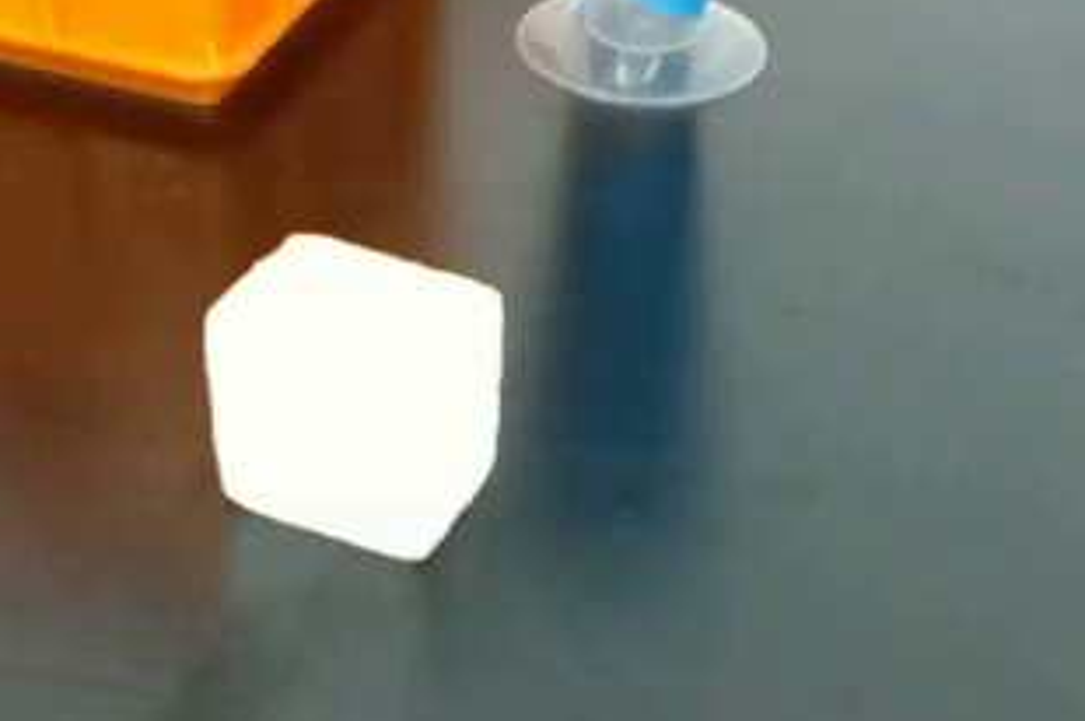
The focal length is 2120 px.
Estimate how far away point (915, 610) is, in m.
0.34
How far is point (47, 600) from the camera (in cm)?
31.8
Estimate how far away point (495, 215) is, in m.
0.41
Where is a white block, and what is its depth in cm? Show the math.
Pixel: (355, 358)
Edges: (208, 352), (496, 438)
Apparent size = sqrt((496 - 208)^2 + (438 - 352)^2) = 301 px
True size ≈ 4.7 cm
Distance = focal length * true size / apparent size = 2120 * 4.7 / 301 = 33.1 cm
